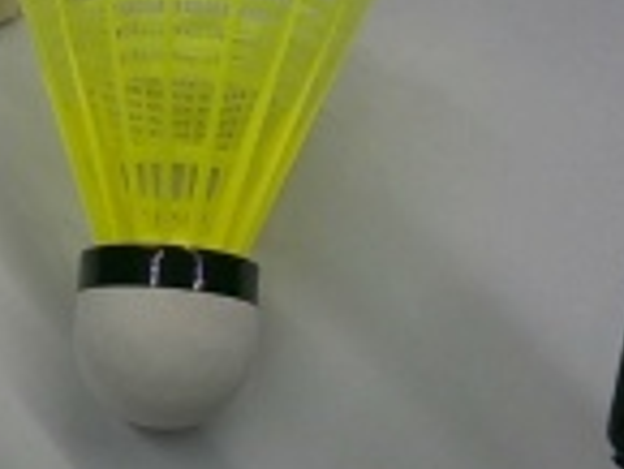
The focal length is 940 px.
[request] Depth to the shuttlecock at (178, 131), please. Tell me briefly.
[reply] Maybe 12.9 centimetres.
[request] how far away is pixel (497, 169) from the camera in this shot
Tell me briefly.
[reply] Roughly 18.0 centimetres.
[request] How far apart are the shuttlecock at (178, 131) and pixel (182, 385) in real space, point to point? Tell me briefly.
[reply] That's roughly 3.5 centimetres.
[request] If I'm looking through this camera, how far away is pixel (2, 2)? Tell me briefly.
[reply] Around 17.0 centimetres.
[request] depth of pixel (182, 385)
Tell me briefly.
[reply] It's about 12.6 centimetres away.
[request] Does pixel (243, 234) appear closer to the camera than pixel (75, 256) in this picture? (yes/no)
[reply] Yes.
[request] Figure out whether pixel (243, 204) or pixel (527, 441) is nearer the camera. Tell me briefly.
[reply] The nearer one is pixel (243, 204).
[request] What's the 3D distance pixel (243, 204) to pixel (2, 2)? Tell me briefly.
[reply] Approximately 7.3 centimetres.
